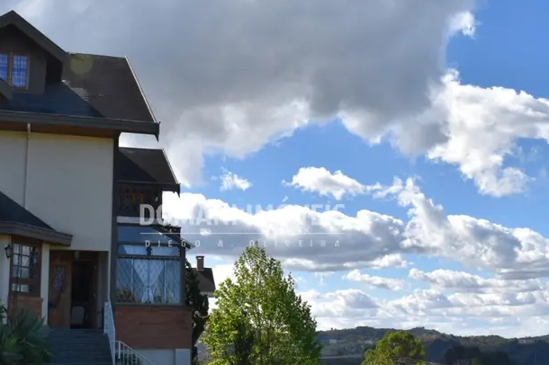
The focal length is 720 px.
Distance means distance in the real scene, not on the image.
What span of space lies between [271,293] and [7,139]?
14.2m

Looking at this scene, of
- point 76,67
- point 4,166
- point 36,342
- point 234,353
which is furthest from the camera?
point 234,353

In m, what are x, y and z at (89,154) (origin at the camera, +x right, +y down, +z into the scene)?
(-5.39, -0.83, 20.70)

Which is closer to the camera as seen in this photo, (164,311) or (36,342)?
(36,342)

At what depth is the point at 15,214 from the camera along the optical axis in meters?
18.6

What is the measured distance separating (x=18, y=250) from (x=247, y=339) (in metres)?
14.0

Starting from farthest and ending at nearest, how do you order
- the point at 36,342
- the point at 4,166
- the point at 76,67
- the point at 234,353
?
1. the point at 234,353
2. the point at 76,67
3. the point at 4,166
4. the point at 36,342

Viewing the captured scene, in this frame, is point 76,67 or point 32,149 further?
point 76,67

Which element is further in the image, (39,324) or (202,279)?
(202,279)

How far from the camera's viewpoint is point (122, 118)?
20798 millimetres

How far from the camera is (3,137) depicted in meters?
20.0

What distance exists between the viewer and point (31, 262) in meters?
18.8

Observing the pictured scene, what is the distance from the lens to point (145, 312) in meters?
20.2

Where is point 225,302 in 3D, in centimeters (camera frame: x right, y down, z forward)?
(-214, 523, 3082)

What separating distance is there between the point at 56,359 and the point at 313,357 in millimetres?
15514

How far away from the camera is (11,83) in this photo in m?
21.0

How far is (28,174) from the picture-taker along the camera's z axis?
65.6 ft

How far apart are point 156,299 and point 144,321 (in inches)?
31.9

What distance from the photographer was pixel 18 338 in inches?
603

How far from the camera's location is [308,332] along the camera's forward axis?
101ft

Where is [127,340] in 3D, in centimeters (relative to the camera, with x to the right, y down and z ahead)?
(-418, 448, 1995)

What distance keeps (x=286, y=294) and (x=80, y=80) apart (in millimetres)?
12989

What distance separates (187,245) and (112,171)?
10.2 feet
